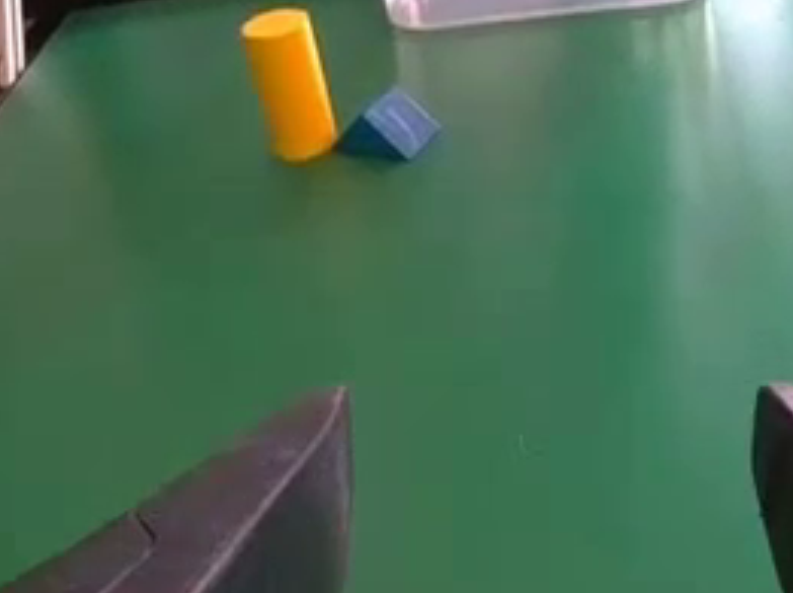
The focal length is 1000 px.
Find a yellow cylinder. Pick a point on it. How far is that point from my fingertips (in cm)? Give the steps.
Where the fingertips would meet: at (571, 427), depth ≈ 10.9 cm
Yellow cylinder: at (281, 41), depth ≈ 42.3 cm
Ahead = object depth - fingertip depth = 42.3 - 10.9 = 31.4 cm
Right of the fingertips ≈ -9.3 cm
Down from the fingertips ≈ -11.1 cm
Total distance = √(ahead² + right² + down²) = √(31.4² + (-9.3)² + (-11.1)²) = 34.6 cm
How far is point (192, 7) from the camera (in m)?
0.652
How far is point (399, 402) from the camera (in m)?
0.320
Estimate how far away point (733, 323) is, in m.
0.330
